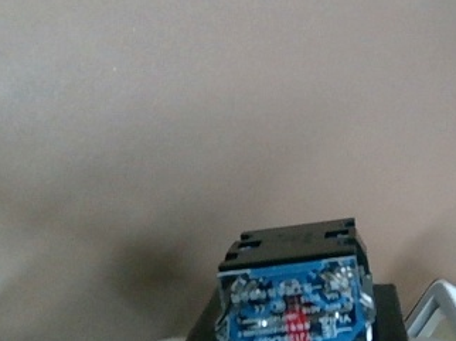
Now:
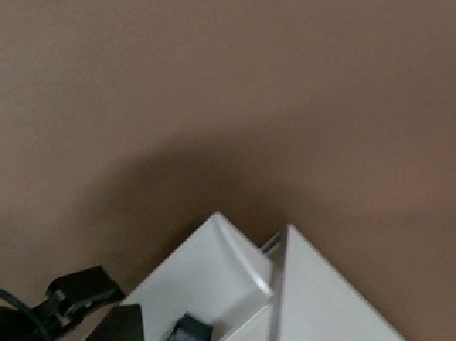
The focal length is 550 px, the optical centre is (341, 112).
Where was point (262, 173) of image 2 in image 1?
[386, 226]
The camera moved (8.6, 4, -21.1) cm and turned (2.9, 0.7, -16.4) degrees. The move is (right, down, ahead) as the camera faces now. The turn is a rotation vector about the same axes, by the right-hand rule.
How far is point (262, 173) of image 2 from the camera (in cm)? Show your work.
Same point in image 1: (386, 226)
Lens distortion: small
Without the rotation = (386, 226) rotated by (-2.9, -0.7, 16.4) degrees = (341, 262)
Shift in y = 262 - 173 = 89 px
Pixels from centre = 262 - 112 = 150 px
Depth = (focal length × move down - pixels from centre × move ahead) / shift = (550 × 4 - 150 × (-21.1)) / 89 = (2200 - (-3165)) / 89 = 5365 / 89 = 60.3 cm
